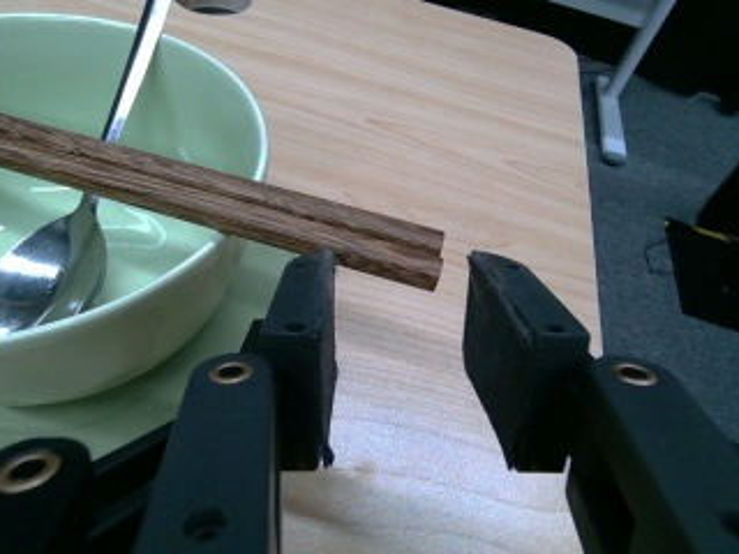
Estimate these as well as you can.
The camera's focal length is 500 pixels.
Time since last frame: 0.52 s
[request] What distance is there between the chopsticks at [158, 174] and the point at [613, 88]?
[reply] about 179.2 cm
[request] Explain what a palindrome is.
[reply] A palindrome is a word or phrase that reads the same forwards and backwards, such as "level".
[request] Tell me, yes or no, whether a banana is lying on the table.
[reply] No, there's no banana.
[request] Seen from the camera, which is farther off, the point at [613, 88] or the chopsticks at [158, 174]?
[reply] the point at [613, 88]
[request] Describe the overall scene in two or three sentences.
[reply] A black two-fingered gripper is held open above a light wood-grain table. To its left is a pale green bowl holding a metal spoon, with a pair of brown wooden chopsticks resting across it. Beyond the table's edge there is a dark grey carpeted floor and a pale stand's leg.
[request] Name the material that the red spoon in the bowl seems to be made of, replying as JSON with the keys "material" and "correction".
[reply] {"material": "metal", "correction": "The spoon is silver, not red."}
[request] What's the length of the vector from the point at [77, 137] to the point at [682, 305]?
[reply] about 126.3 cm
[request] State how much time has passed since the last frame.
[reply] 0.52 s
